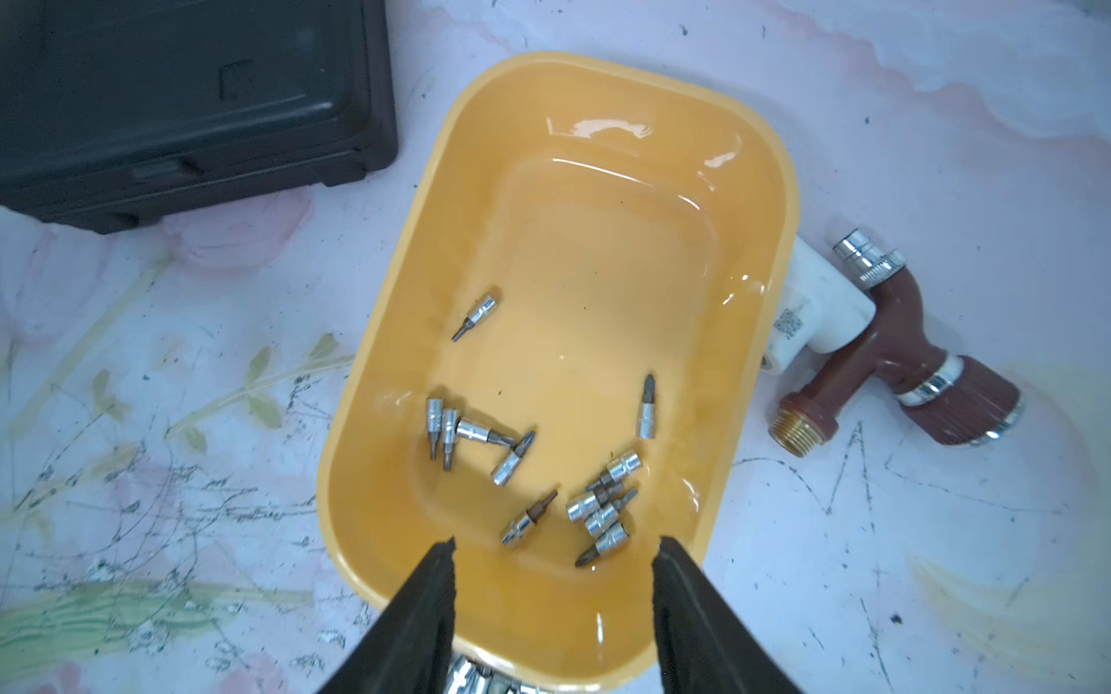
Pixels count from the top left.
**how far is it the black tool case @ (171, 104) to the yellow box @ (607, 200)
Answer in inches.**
I'd say 9.3 inches.

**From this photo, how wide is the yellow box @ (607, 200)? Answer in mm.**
It measures about 162 millimeters.

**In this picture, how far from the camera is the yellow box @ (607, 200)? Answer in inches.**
It's 9.2 inches away.

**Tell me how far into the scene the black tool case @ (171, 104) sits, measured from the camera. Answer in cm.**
Looks like 20.0 centimeters.

